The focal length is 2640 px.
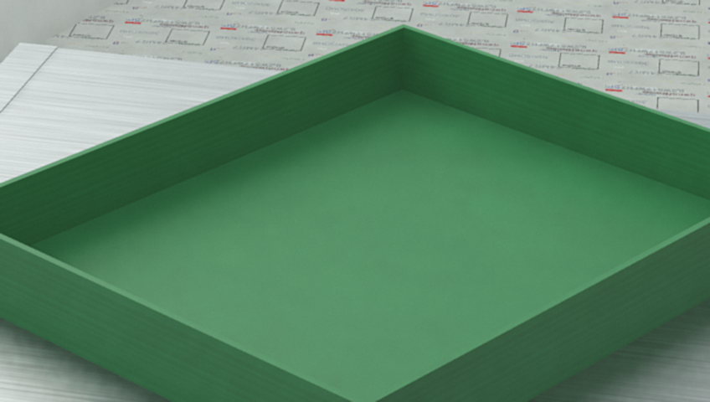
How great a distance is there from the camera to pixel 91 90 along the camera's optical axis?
3.214ft

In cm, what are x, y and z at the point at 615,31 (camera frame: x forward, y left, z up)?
(489.3, -48.4, 31.5)

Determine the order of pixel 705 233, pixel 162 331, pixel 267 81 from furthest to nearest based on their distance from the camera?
pixel 267 81 → pixel 705 233 → pixel 162 331

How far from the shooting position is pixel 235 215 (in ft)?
2.88

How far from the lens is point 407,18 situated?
4933 mm

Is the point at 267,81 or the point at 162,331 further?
the point at 267,81

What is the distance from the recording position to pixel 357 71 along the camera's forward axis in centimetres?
95.4

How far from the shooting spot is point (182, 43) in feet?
15.76

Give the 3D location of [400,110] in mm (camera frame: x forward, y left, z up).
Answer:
(959, -17, 33)

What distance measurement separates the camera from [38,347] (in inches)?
31.42

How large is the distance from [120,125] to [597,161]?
172 millimetres

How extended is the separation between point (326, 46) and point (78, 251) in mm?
3962

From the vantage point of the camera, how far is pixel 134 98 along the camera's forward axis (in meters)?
0.97

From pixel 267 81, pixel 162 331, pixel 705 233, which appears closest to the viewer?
pixel 162 331

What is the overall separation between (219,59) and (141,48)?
0.15m

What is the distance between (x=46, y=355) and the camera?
793 millimetres

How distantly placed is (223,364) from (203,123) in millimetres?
169

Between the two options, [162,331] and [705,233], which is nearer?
[162,331]

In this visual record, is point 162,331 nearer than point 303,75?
Yes

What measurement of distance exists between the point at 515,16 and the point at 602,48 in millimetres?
215

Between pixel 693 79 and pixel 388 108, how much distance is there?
3780 millimetres

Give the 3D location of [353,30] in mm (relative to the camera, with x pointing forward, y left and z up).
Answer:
(4874, 2, 315)

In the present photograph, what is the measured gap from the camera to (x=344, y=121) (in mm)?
950
